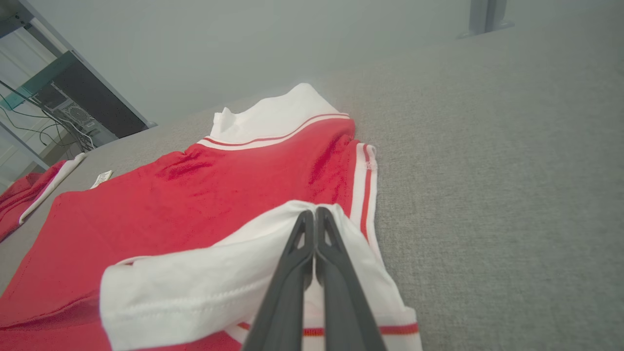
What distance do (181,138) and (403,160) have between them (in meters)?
0.294

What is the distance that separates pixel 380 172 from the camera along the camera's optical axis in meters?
0.167

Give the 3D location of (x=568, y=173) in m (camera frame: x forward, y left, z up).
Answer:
(0.127, -0.143, 0.012)

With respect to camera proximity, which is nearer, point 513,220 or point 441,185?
point 513,220

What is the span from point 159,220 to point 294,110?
0.166 metres

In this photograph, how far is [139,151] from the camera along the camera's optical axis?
0.355m

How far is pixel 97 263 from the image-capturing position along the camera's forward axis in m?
0.214

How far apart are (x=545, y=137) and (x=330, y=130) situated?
5.51 inches

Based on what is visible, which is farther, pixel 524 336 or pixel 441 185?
pixel 441 185

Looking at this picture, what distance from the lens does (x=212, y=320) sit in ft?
0.336

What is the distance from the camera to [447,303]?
0.363ft

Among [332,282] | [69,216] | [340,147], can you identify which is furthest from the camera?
[69,216]

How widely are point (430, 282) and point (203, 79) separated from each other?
752mm

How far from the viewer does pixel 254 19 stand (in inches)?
20.69

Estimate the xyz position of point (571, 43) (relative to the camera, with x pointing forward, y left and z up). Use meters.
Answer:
(0.193, -0.225, 0.132)

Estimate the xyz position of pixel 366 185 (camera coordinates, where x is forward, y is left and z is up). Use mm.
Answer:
(161, -37, 6)

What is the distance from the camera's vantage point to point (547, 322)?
0.096 m

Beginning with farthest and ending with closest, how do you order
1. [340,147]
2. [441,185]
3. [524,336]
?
[340,147]
[441,185]
[524,336]

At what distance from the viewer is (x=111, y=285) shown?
10.6 cm

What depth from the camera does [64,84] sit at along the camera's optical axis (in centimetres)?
111.5

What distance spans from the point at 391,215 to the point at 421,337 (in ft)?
0.211

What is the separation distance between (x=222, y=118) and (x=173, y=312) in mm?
220

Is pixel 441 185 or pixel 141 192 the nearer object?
pixel 441 185
